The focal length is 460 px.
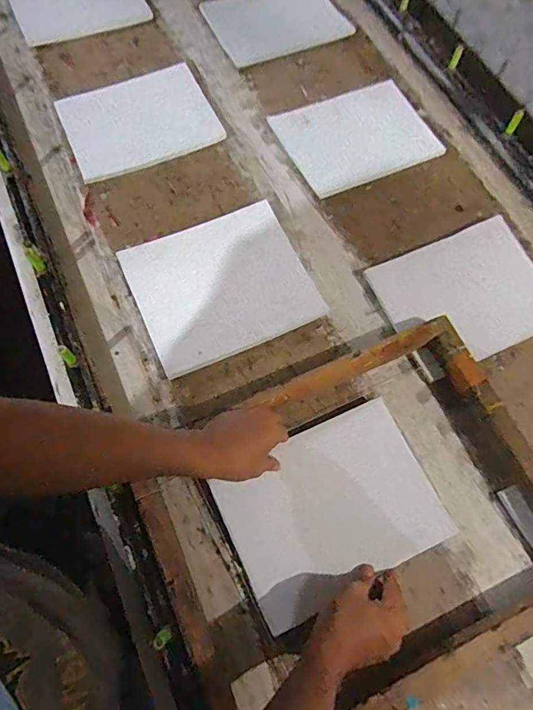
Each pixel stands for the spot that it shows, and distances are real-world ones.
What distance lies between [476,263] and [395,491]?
40.3 centimetres

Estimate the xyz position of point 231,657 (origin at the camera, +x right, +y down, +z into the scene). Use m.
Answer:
(-0.043, 0.368, 0.549)

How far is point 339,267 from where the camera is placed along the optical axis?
0.768m

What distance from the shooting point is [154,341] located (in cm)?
69.6

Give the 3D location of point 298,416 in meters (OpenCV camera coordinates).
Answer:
(0.048, 0.091, 0.674)

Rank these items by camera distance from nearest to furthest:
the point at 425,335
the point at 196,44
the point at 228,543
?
the point at 228,543, the point at 425,335, the point at 196,44

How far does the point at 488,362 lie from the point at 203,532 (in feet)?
1.628

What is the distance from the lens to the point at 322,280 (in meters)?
0.760

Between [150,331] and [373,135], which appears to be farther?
[373,135]

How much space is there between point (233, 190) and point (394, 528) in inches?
23.85

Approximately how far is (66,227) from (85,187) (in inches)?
3.43

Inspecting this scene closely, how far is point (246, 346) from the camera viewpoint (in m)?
0.692

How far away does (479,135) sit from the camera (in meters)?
0.859

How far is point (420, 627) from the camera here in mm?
570

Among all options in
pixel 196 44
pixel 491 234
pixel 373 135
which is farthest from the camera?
pixel 196 44

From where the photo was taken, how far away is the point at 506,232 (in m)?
0.772

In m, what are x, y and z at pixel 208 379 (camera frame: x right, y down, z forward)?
(-0.088, 0.037, 0.682)

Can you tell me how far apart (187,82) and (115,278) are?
42.6 centimetres

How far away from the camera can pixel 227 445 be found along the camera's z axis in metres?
0.518

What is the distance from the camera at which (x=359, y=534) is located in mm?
588

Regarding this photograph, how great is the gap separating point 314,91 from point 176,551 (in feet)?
2.769

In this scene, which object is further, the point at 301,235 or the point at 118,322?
the point at 301,235

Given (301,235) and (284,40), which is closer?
(301,235)
